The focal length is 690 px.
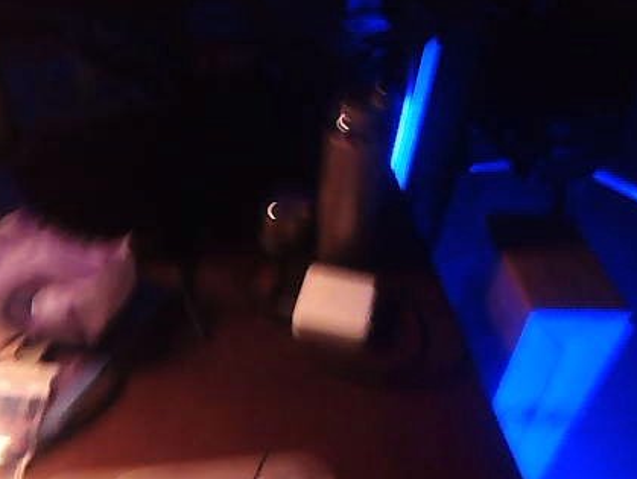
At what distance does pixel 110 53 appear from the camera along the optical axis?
3.334ft

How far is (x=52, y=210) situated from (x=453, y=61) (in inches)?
22.53

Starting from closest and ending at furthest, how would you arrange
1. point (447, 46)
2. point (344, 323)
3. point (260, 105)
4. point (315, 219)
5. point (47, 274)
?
point (47, 274), point (344, 323), point (315, 219), point (447, 46), point (260, 105)

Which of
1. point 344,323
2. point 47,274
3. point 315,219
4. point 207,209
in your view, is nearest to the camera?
point 47,274

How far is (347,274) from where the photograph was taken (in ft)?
2.514

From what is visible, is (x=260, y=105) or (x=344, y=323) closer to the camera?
(x=344, y=323)

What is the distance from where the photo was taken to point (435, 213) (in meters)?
1.156

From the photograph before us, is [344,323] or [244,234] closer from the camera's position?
[344,323]

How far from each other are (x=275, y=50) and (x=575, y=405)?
0.635 meters

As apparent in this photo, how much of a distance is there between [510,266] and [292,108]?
1.441 feet

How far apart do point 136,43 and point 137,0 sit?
0.060 metres

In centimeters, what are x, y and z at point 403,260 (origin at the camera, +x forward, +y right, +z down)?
(83.2, 10.3, 2.6)

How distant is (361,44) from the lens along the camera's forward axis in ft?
3.136

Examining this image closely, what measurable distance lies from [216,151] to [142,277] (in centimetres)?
25.5

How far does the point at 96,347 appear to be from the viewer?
0.689m

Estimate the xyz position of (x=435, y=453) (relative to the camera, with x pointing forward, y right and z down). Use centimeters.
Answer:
(64.2, 10.9, 19.9)

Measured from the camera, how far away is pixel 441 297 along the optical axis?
79.1 cm

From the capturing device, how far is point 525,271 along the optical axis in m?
0.790

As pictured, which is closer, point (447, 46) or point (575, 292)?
point (575, 292)

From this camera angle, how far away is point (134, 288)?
72.3 cm

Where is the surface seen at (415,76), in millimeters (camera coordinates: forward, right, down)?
(982, 138, -231)

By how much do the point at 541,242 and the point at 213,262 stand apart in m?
0.392

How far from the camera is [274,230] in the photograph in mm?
787
